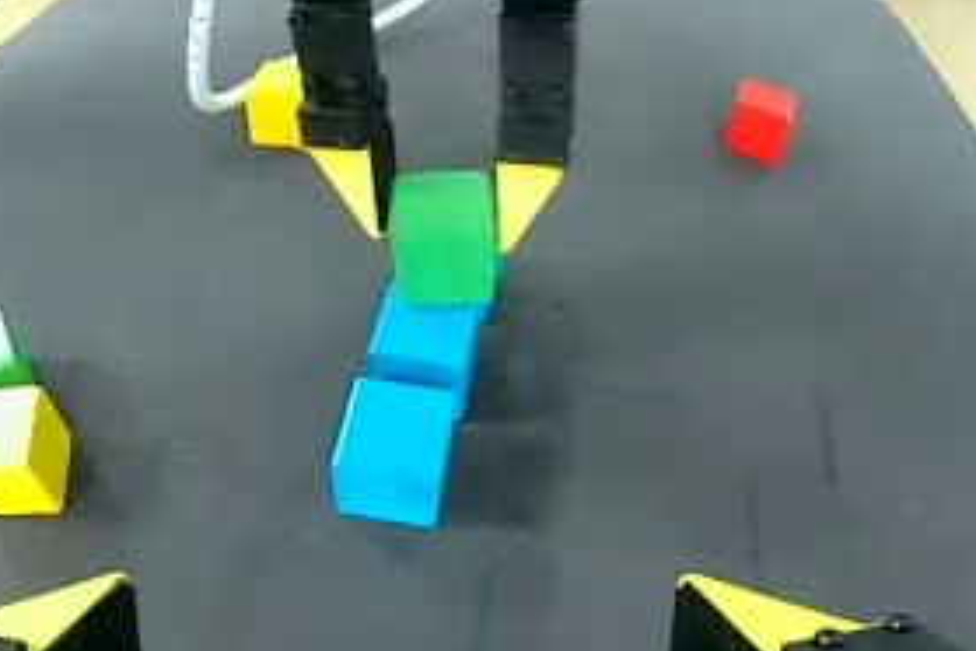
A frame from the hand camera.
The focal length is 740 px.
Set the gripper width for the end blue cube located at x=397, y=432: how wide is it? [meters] Approximately 0.030 meters
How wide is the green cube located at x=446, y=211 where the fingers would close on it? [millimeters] Approximately 30 millimeters
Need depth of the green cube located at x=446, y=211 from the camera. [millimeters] Approximately 219 millimeters
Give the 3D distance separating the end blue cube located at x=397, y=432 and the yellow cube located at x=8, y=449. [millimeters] Approximately 115 millimeters
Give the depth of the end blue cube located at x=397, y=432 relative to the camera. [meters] Approximately 0.202 meters
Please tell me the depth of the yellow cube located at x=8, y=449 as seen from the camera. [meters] Approximately 0.190 meters
